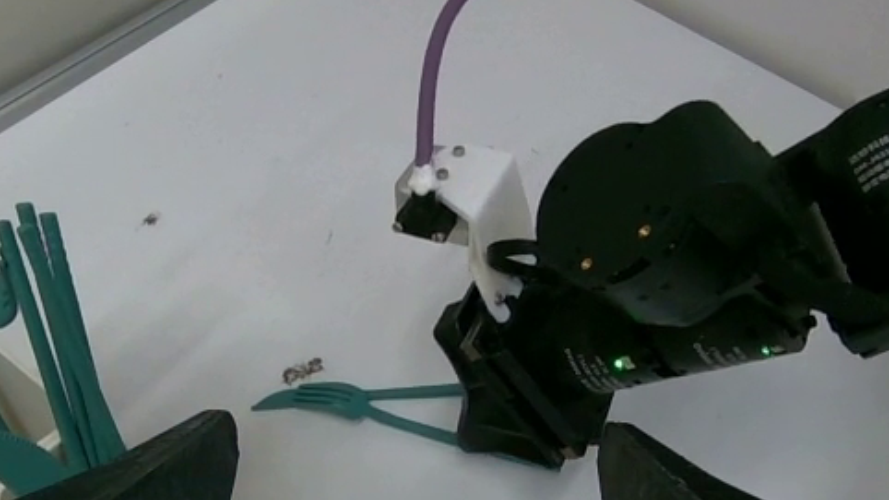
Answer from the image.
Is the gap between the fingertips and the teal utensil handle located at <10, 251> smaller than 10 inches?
Yes.

